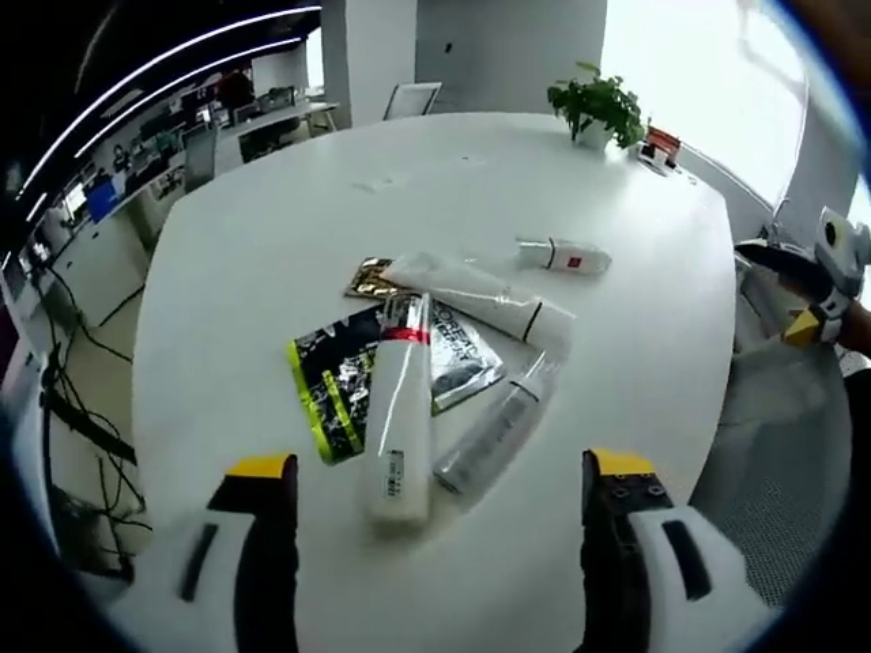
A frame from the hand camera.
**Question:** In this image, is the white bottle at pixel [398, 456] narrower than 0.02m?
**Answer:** no

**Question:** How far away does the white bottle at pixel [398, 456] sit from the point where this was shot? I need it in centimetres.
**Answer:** Estimated at 15.0cm.

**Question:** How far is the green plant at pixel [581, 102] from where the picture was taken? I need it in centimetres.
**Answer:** That's 67.4cm.

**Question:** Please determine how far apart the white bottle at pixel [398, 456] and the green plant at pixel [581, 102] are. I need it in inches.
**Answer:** Straight line: 43.8in.

